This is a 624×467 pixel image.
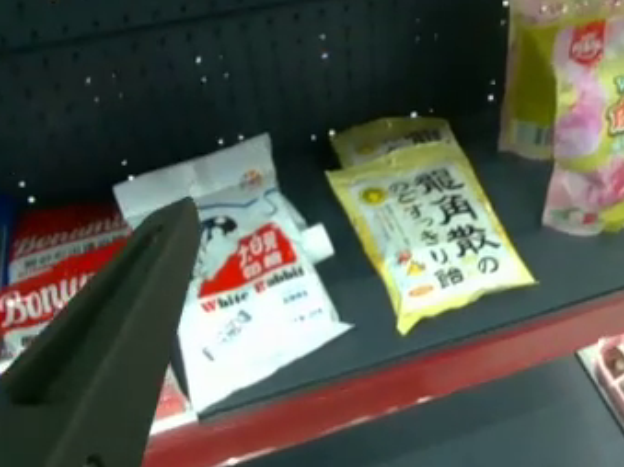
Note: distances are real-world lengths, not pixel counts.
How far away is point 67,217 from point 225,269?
199 millimetres

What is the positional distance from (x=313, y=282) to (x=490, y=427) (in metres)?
0.46

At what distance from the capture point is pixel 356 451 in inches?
31.97

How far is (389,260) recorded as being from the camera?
20.23 inches

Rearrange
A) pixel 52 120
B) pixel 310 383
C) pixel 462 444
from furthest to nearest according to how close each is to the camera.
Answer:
pixel 462 444
pixel 52 120
pixel 310 383

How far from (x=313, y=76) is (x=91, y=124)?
21.1 centimetres

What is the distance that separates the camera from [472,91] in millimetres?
663

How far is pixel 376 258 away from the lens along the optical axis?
0.52 metres

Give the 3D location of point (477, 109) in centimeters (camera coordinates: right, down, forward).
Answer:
(19.1, -14.2, 67.9)

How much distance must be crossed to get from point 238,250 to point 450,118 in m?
0.31

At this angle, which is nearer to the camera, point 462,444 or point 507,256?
point 507,256

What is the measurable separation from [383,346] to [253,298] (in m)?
0.11

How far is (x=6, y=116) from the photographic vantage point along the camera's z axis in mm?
561

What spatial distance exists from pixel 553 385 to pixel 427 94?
1.555ft

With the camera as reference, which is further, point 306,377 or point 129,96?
point 129,96

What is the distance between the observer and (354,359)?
478 millimetres

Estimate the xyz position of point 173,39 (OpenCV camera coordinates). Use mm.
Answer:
(-117, -168, 547)

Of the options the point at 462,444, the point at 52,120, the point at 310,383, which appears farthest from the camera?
the point at 462,444

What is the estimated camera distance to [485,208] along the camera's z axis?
548 millimetres

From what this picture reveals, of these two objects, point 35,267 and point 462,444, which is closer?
point 35,267

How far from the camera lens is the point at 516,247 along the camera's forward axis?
1.784 feet

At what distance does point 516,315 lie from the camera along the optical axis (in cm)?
49.5

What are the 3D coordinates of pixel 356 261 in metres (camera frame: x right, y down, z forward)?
(0.041, 0.026, 0.538)
